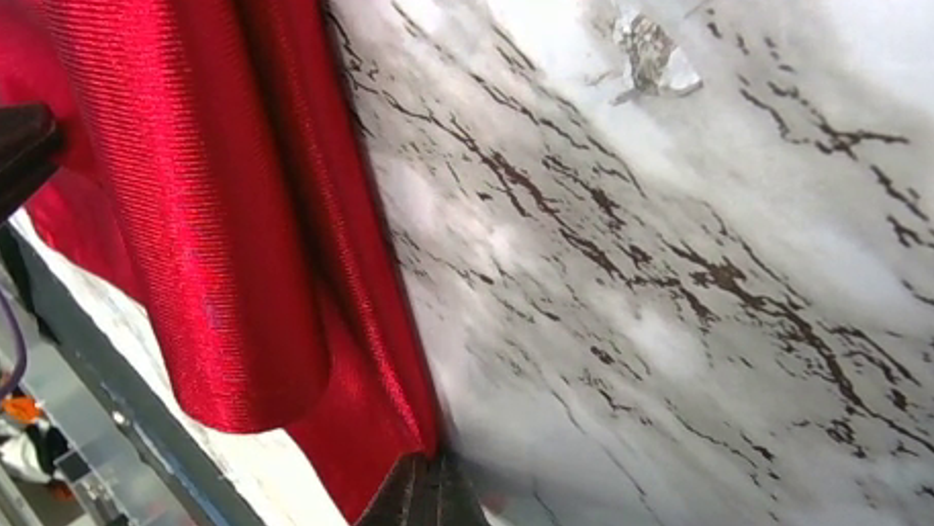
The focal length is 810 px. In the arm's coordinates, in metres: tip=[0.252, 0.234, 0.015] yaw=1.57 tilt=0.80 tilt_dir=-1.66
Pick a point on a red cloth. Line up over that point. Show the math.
Red cloth: pixel (144, 3)
Going straight down, the gripper lands at: (444, 463)
Offset right in the image ≈ -0.025 m
Offset up in the image ≈ 0.084 m
Image right, in the arm's axes = (cos(yaw), sin(yaw)) = (cos(1.57), sin(1.57)) = (0.001, 1.000)
Image up, in the arm's axes = (-sin(yaw), cos(yaw)) = (-1.000, 0.001)
Move = offset right × image right + offset up × image up = -0.025 × (0.001, 1.000) + 0.084 × (-1.000, 0.001) = (-0.084, -0.025) m
Target = tip + move = (0.252, 0.234) + (-0.084, -0.025) = (0.168, 0.209) m
Length of the move = √((-0.084)² + (-0.025)²) = 0.088 m
Lined up already (within 0.02 m)? 0.088 ≥ 0.02, so no
